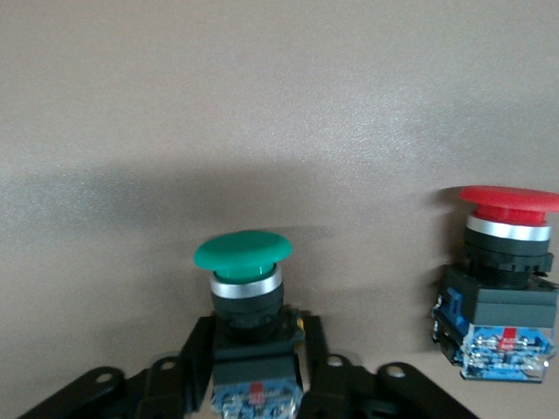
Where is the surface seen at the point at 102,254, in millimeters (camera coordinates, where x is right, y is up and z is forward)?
(-81, -20, 153)

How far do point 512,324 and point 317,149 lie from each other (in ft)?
0.342

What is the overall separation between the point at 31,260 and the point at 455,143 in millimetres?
198

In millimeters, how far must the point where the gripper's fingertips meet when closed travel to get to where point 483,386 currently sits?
114

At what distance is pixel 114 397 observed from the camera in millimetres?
103

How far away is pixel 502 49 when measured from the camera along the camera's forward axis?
0.144m

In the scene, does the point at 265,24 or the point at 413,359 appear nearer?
the point at 265,24

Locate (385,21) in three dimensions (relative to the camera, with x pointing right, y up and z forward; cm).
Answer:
(4.4, 8.0, 14.2)

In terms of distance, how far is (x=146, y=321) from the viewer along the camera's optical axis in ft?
0.516

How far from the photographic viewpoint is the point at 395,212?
0.500 ft

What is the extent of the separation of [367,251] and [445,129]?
0.064m

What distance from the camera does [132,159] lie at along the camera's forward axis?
0.148 m

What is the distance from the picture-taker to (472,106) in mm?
147

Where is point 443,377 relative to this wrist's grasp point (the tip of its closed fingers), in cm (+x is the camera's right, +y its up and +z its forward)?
(9.0, -2.2, 0.0)

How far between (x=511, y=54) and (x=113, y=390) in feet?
0.653

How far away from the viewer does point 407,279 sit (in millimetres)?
157

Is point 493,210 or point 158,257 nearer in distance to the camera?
point 493,210

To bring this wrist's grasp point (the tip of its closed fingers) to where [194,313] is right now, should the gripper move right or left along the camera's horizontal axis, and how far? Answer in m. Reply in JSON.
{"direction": "left", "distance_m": 0.030}

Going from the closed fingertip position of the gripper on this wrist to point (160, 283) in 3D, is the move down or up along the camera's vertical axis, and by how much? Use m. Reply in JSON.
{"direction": "up", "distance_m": 0.026}

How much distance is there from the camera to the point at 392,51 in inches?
5.65

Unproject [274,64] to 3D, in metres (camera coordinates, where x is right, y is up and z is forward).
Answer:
(-0.003, 0.063, 0.143)

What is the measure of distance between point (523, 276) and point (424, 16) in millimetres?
114

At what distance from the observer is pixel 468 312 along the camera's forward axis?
134 mm

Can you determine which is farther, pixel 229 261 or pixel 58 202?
pixel 58 202
